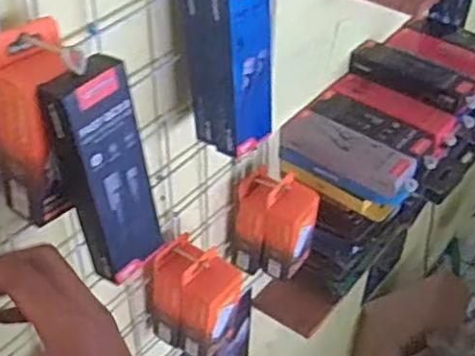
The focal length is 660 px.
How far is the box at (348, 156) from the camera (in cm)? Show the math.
Endpoints: (281, 130), (414, 189)
True span ≈ 17.1 cm
Span in pixels = √((414 − 281)² + (189 − 130)²) = 145 px
Depth = focal length × true span ÷ span in pixels = 660 × 17.1 ÷ 145 = 77.8 cm
